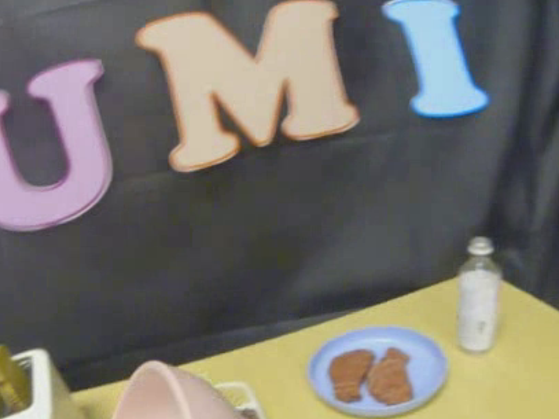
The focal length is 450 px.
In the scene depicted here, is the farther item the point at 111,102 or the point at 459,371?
the point at 111,102

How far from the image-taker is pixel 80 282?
78.9cm

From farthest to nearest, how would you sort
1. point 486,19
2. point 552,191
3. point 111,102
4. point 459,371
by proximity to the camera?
point 552,191 > point 486,19 > point 111,102 > point 459,371

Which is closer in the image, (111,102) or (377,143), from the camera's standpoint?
(111,102)

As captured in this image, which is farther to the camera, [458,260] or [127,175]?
[458,260]

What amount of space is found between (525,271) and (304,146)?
0.646 meters

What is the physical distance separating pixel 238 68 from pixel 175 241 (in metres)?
0.391

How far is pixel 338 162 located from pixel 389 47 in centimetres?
30.9

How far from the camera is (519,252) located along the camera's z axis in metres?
0.989

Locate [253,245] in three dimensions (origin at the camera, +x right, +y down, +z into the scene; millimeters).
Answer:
(-51, 79, 878)

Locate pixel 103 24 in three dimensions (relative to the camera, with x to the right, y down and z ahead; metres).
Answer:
(-0.303, -0.401, 0.705)

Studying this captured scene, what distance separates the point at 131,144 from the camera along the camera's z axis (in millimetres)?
772

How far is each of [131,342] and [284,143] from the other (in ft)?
1.798

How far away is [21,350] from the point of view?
768 mm

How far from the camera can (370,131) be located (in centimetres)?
89.6

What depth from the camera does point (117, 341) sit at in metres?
0.830

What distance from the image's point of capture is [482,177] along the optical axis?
0.919 m

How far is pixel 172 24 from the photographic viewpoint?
29.25 inches

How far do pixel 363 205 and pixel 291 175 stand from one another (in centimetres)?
16.8

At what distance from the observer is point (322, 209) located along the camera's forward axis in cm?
90.5

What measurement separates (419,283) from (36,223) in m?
0.804

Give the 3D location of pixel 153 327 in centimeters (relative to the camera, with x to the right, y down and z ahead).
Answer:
(-25.6, 26.6, 84.8)

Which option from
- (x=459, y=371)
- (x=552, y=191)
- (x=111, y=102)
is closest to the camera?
(x=459, y=371)
